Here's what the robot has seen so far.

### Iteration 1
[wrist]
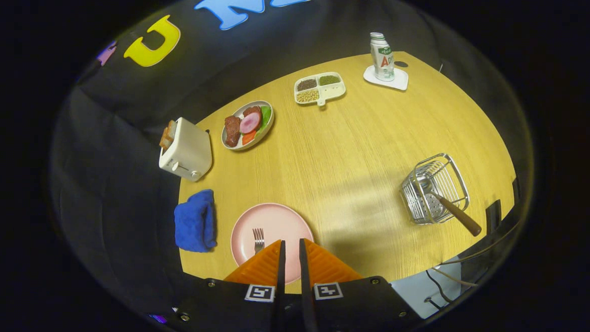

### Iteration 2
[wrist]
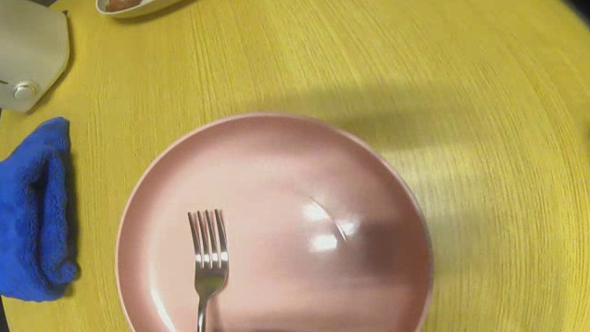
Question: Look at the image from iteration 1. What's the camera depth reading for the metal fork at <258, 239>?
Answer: 12.8 in

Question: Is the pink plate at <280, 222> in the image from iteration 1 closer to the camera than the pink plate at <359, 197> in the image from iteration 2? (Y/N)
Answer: N

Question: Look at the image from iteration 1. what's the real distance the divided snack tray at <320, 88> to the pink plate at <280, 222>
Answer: 17.6 in

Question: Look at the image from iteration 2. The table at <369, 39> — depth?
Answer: 8.3 in

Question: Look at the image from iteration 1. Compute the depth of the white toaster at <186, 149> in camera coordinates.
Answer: 15.2 in

